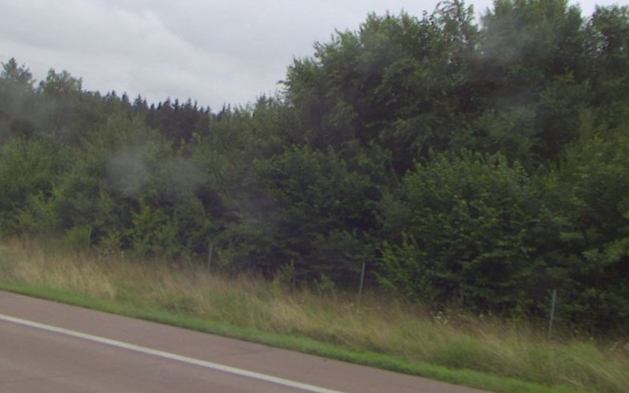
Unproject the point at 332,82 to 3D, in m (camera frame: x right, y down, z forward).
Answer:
(0.60, -4.13, 30.68)

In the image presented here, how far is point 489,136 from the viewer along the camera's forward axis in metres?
28.6

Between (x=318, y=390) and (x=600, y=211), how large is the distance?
16.6 meters

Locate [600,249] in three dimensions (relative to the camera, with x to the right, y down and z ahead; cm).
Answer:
(793, 147, 2404)

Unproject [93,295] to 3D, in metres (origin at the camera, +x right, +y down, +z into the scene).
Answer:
(-4.37, 1.90, 15.21)

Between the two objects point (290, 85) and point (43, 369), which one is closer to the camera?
point (43, 369)

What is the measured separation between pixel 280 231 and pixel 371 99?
19.9ft

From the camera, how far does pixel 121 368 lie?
8.35 m

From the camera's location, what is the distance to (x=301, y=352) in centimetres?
1211

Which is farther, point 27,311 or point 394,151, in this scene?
point 394,151

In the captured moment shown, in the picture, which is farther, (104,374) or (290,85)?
(290,85)

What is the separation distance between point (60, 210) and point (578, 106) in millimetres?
20583

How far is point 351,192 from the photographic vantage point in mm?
28025

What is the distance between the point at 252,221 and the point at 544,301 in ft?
31.7

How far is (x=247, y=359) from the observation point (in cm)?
1033

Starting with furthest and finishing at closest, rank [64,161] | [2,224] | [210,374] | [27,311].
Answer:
[64,161]
[2,224]
[27,311]
[210,374]

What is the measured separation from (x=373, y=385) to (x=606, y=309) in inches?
584

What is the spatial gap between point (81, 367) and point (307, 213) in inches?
791

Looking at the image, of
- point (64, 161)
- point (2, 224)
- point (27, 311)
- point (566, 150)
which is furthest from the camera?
point (64, 161)

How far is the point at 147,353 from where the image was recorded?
9552 mm

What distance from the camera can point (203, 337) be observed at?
479 inches

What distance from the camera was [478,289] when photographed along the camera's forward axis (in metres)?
24.8

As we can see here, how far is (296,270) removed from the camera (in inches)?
1088
